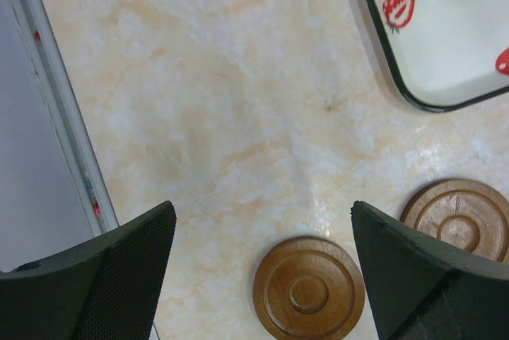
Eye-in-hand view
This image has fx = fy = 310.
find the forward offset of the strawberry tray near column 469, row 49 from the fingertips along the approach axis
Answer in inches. The strawberry tray is 7.6 inches ahead.
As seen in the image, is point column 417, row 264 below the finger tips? Yes.
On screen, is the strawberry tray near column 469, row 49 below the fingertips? No.
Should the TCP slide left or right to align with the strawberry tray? Going by the photo, right.
